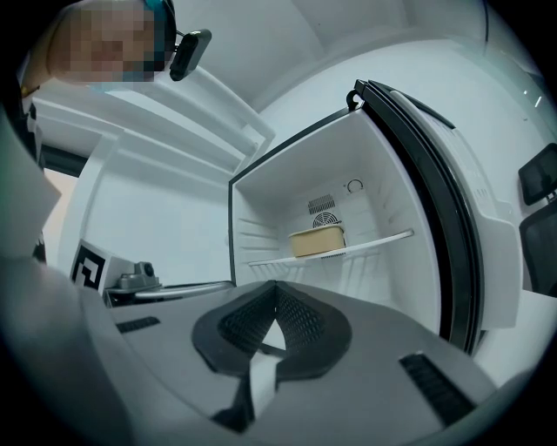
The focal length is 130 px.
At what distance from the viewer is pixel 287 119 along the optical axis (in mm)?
864

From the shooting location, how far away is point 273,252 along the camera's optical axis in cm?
43.7

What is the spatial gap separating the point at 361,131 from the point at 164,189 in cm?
99.4

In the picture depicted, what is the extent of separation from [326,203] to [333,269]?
0.210 m

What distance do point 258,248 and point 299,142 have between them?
30.5cm

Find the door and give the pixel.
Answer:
[487, 235]

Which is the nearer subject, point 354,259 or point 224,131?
point 354,259

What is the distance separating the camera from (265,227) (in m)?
0.439

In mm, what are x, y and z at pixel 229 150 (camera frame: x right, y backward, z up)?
(-427, -1010, 598)

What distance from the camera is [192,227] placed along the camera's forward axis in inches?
29.52

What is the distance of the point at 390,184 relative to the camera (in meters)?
0.196

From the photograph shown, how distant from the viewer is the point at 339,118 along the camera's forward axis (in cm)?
21.2

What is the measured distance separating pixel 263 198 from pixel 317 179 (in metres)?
0.190

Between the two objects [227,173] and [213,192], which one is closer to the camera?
[213,192]

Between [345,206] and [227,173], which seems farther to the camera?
[227,173]

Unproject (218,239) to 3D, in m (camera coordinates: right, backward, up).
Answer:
(-0.427, -0.863, -0.138)

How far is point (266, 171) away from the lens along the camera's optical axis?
342mm

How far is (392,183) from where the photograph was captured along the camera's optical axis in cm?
18.2
